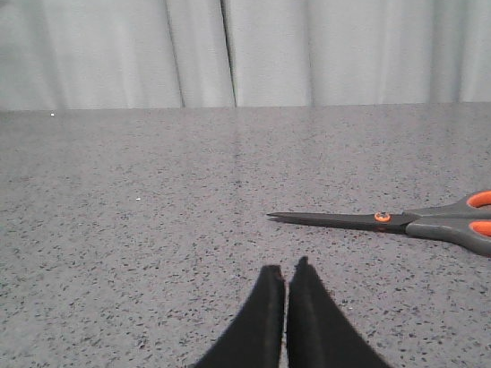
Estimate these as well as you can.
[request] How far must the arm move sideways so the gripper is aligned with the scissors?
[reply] Right 133 millimeters
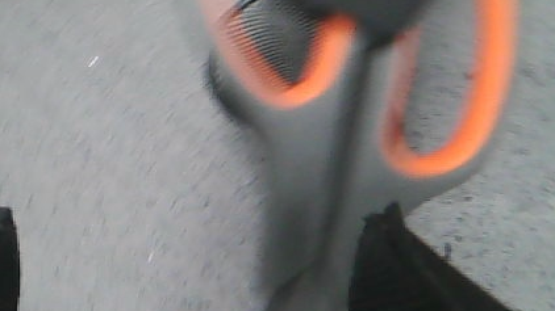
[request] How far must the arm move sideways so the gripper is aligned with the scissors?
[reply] Right 33 millimeters
